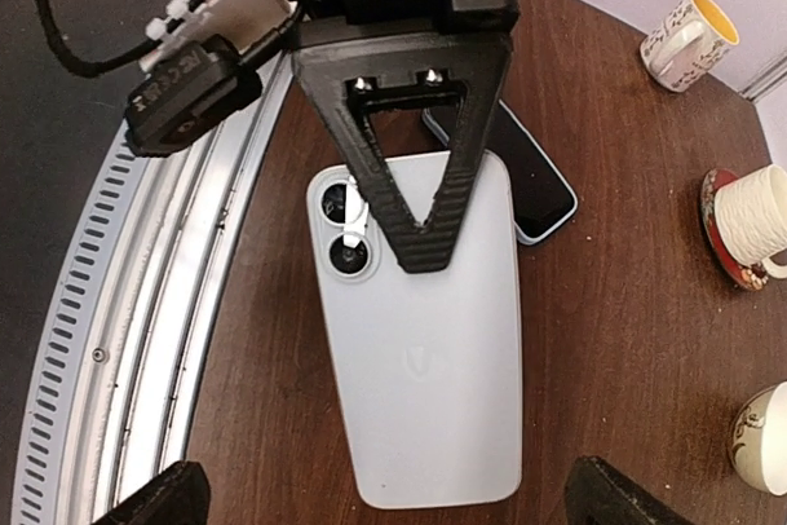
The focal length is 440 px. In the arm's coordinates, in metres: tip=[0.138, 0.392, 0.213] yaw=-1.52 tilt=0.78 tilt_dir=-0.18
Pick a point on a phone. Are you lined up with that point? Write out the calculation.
Phone: pixel (427, 357)
Where the gripper would land if it went straight down: (345, 456)
Error right in the image ≈ 0.026 m
Error up in the image ≈ 0.038 m
Image right, in the arm's axes = (cos(yaw), sin(yaw)) = (cos(-1.52), sin(-1.52)) = (0.051, -0.999)
Image up, in the arm's axes = (-sin(yaw), cos(yaw)) = (0.999, 0.051)
Move = error right × image right + error up × image up = 0.026 × (0.051, -0.999) + 0.038 × (0.999, 0.051) = (0.039, -0.024) m
Target = tip + move = (0.138, 0.392) + (0.039, -0.024) = (0.177, 0.368) m
Distance to move = √(0.039² + (-0.024)²) = 0.046 m
Lined up (within 0.02 m)? 0.046 ≥ 0.02, so no
